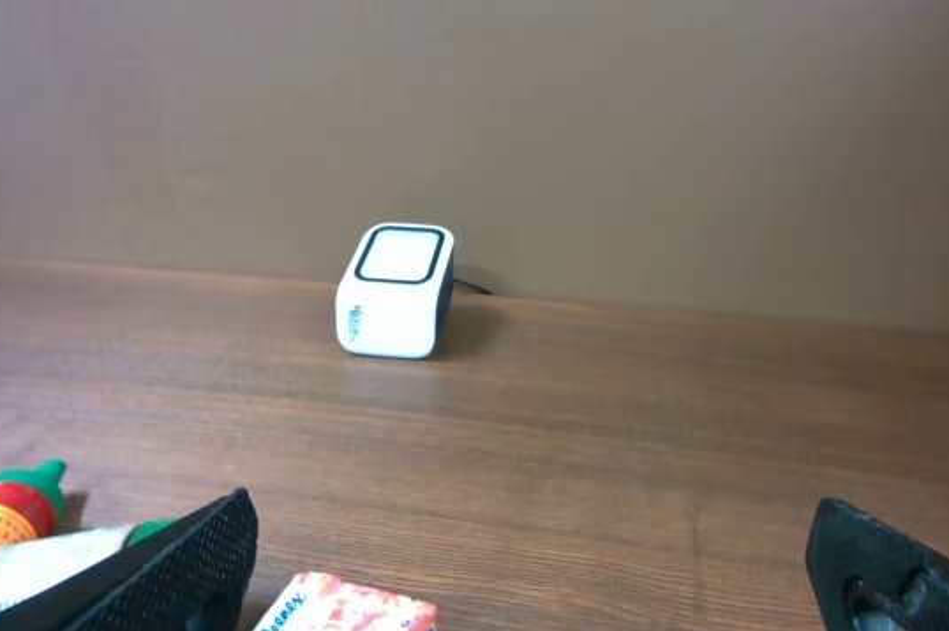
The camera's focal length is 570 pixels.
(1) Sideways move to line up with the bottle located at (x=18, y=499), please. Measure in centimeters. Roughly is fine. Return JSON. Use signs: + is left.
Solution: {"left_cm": 26}
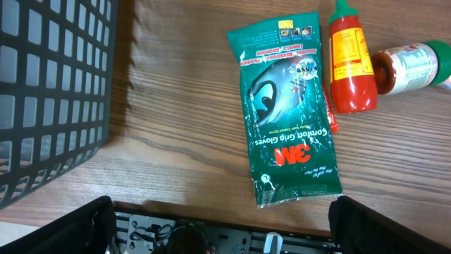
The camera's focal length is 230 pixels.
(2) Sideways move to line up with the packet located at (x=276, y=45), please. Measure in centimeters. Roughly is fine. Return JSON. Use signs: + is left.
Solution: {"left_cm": -7}
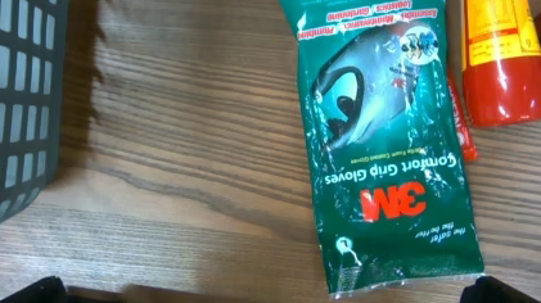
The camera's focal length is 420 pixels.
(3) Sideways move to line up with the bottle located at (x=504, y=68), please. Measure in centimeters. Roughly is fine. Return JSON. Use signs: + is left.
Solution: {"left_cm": -18}
